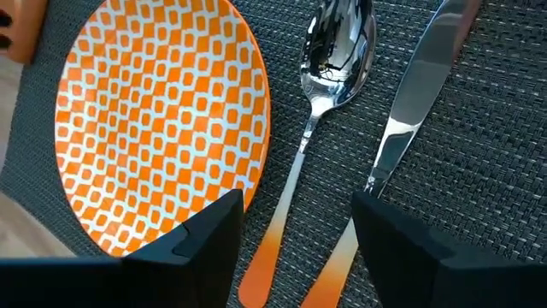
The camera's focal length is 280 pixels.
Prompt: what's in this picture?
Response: A patterned plate, a spoon and a knife lie on a dark woven mat, with black gripper fingers at the bottom edge.

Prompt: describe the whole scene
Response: A dark woven mat fills most of the view, with an orange and white patterned plate on the left and a shiny spoon and knife to its right. Both utensils have handles that fade from white to orange. Two black gripper fingers reach in from the bottom, and part of an orange object shows in the top left corner.

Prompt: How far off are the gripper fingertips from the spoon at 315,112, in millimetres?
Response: Something like 69 millimeters.

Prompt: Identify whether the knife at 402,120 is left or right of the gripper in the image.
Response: It's right for the knife at 402,120.

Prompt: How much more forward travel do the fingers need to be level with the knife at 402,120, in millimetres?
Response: 48 millimeters.

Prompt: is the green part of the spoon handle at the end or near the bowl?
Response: It's orange, not green, and at the end.

